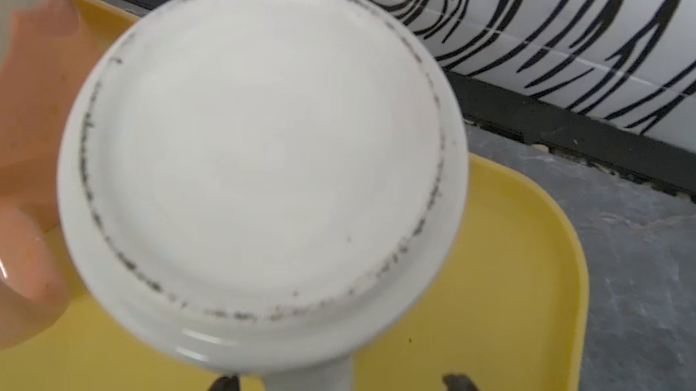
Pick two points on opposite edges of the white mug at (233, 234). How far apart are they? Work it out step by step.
Actual size ≈ 6.9 cm
Endpoints: (58, 183), (424, 291)
Size in pixels = √((424 − 58)² + (291 − 183)²) = 382 px
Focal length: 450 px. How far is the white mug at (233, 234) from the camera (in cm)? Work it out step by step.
Distance = focal length × actual size / size in pixels = 450 × 6.9 / 382 = 8.1 cm
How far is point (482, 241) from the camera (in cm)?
16.3
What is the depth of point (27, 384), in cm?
13.5
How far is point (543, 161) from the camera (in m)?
0.186
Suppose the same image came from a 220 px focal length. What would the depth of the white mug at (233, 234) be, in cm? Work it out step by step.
Distance = focal length × actual size / size in pixels = 220 × 6.9 / 382 = 4.0 cm
